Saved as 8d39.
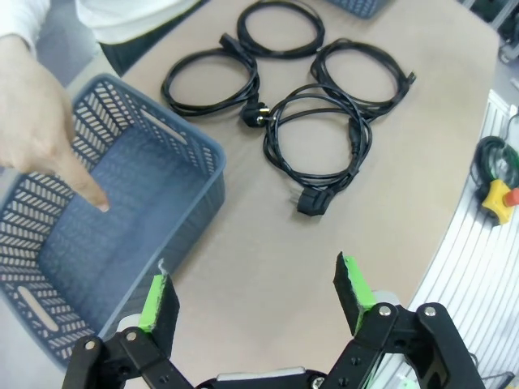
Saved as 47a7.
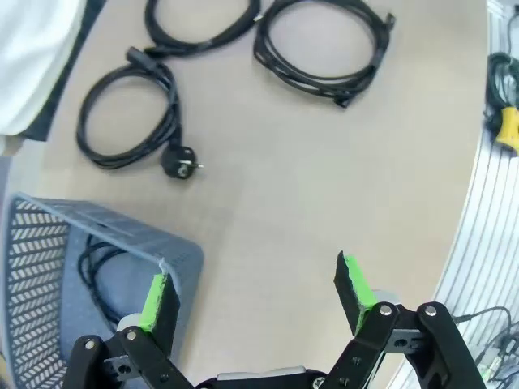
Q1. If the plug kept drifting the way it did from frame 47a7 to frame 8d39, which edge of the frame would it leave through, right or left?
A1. right

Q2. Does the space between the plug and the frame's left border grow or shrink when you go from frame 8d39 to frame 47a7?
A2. shrink

